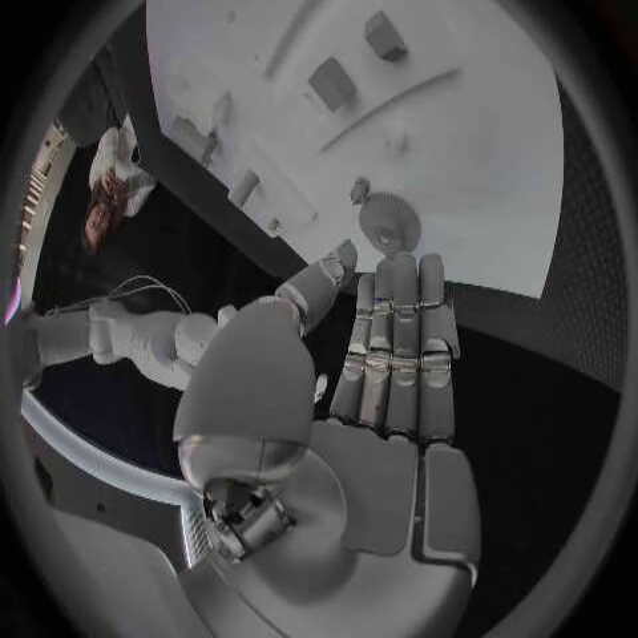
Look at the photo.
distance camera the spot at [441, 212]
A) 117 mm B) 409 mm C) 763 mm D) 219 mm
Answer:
A)
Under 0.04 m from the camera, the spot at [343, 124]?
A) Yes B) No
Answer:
B)
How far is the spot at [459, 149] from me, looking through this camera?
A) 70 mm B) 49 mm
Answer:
A)
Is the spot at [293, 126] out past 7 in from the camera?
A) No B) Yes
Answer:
A)
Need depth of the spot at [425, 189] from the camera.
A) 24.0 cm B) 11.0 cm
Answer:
B)
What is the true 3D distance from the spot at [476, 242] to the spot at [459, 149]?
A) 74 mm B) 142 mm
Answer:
A)
